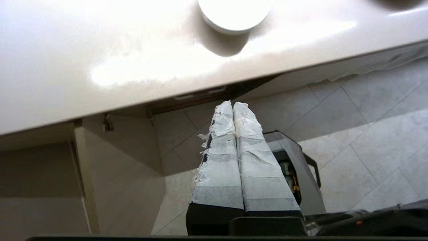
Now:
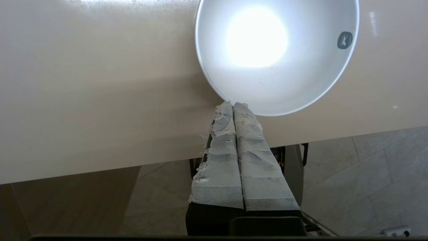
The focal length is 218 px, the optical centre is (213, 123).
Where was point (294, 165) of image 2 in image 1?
[307, 185]
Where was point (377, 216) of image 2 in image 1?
out of view
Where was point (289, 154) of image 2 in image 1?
[301, 176]
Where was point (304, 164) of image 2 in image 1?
[319, 186]
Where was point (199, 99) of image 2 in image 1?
[203, 52]
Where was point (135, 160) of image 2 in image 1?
[167, 93]
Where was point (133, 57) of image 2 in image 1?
[165, 31]
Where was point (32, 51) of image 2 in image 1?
[114, 33]
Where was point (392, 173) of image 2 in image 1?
[421, 194]
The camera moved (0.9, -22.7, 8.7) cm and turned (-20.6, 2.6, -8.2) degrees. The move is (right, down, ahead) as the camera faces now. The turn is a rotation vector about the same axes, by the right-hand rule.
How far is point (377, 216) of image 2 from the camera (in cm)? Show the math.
Same point in image 1: out of view, so can't triangulate
Estimated depth ≈ 162.5 cm
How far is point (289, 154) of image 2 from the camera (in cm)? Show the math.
Same point in image 1: (301, 176)
Lens distortion: small
With the camera's turn undone = (301, 176) rotated by (20.6, -2.6, 8.2) degrees = (285, 107)
Shift in y = 107 - 154 = -47 px
Pixels from centre = 107 - 123 = -16 px
Depth = (focal length · move down - pixels from centre · move ahead) / shift = (218 · (-22.7) - (-16) · 8.7) / (-47) = (-4948.6 - (-139.2)) / (-47) = -4809.4 / (-47) = 102.3 cm
